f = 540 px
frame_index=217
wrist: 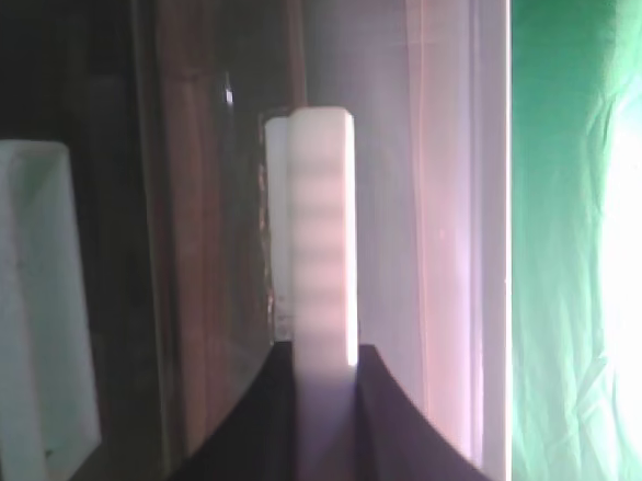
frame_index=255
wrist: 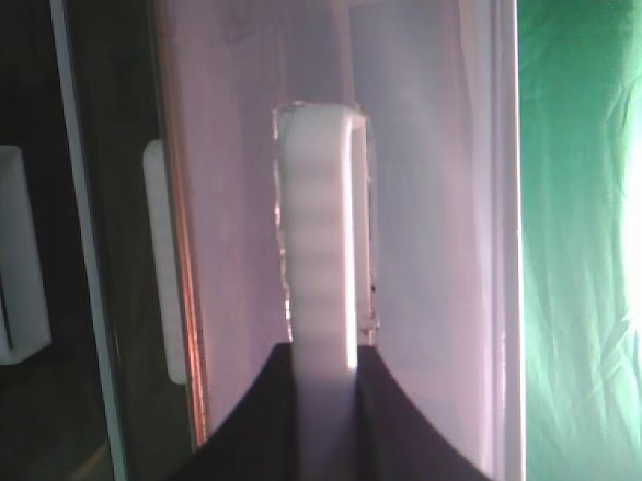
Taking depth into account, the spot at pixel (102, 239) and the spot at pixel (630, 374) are 478 millimeters apart.
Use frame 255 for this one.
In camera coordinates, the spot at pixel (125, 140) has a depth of 256 millimeters.
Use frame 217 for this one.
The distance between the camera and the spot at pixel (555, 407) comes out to 461 millimeters.
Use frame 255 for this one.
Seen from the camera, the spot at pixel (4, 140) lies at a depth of 268 millimeters.
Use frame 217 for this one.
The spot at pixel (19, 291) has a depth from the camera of 148 millimeters.
